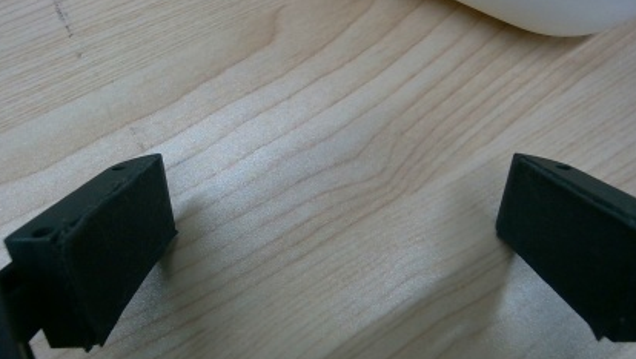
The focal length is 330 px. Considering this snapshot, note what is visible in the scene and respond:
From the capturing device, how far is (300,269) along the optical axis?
8.9 centimetres

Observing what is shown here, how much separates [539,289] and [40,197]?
141mm

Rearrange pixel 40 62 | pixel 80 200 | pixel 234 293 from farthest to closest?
pixel 40 62, pixel 234 293, pixel 80 200

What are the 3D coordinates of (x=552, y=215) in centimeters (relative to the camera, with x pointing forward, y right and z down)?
(6.9, 4.9, 0.8)

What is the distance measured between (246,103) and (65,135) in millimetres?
56

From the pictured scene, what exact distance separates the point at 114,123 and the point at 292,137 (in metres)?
0.056

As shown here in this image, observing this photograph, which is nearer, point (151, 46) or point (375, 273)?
point (375, 273)

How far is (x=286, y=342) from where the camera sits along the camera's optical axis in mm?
83

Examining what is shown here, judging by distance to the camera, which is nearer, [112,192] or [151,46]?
[112,192]

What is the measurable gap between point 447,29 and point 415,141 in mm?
49

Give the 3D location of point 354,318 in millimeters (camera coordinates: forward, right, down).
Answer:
(85, 9, 36)

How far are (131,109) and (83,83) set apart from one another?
0.020 metres

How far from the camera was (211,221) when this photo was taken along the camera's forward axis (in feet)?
0.305

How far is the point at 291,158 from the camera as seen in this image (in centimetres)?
10.1

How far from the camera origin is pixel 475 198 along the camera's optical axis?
0.098m

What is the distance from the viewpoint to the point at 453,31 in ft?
0.397

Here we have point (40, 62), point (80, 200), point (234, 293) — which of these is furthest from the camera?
point (40, 62)

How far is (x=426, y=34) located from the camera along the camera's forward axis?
120 mm

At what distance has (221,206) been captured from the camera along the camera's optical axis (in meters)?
0.095

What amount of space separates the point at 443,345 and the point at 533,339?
0.024 meters

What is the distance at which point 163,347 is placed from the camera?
0.081 m

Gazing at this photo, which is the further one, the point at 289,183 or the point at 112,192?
the point at 289,183

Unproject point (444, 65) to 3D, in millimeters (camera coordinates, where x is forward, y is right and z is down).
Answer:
(115, 44, -40)
